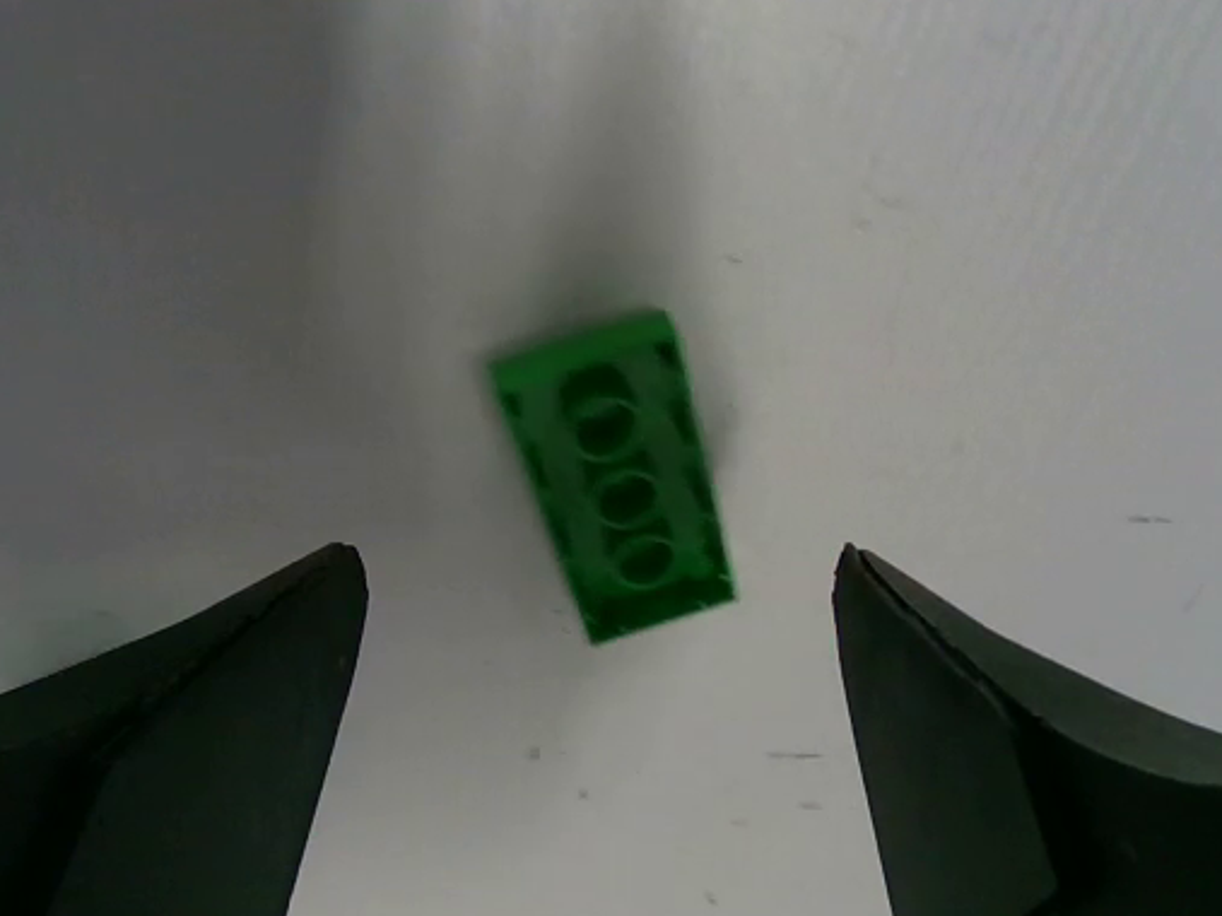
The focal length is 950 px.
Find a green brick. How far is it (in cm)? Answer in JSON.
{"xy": [596, 398], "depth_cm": 16.2}
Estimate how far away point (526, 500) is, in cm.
18.2
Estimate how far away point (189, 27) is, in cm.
12.6
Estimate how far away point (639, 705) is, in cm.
22.3
